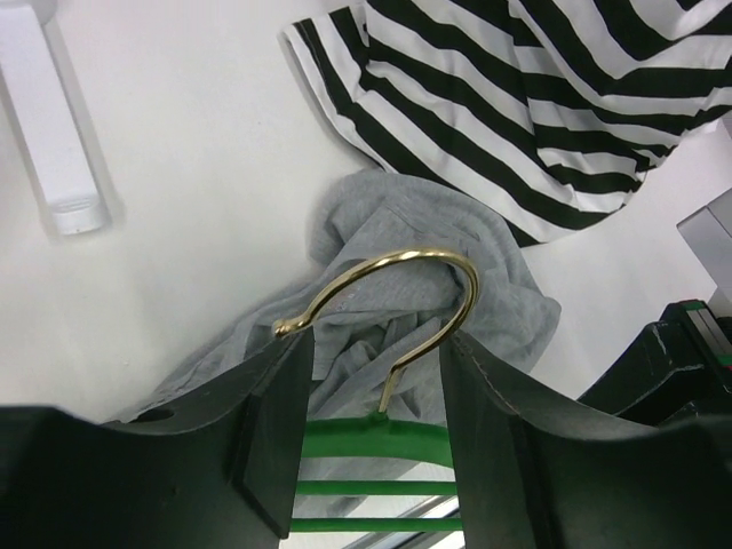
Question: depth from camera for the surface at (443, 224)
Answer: approximately 0.300 m

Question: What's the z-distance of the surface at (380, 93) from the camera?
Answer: approximately 0.377 m

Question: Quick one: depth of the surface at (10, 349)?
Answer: approximately 0.266 m

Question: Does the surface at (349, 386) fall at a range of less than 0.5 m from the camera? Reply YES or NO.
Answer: YES

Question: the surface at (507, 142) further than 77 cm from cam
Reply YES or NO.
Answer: NO

